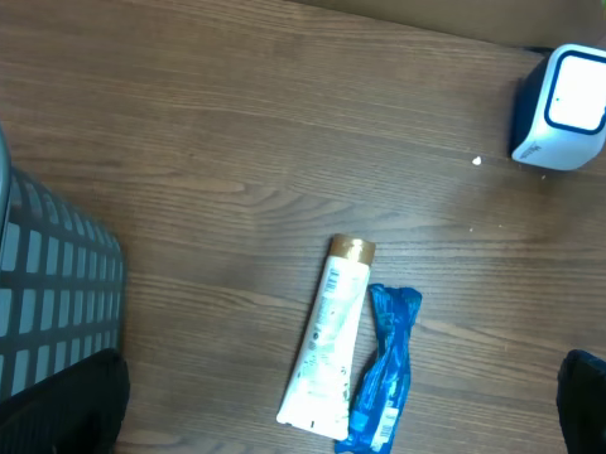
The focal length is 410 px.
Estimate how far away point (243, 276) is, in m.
0.470
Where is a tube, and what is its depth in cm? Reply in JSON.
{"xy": [313, 410], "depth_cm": 43.3}
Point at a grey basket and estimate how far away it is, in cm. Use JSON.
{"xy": [27, 260], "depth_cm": 24.1}
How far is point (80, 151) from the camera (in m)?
0.479
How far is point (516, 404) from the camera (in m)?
0.471
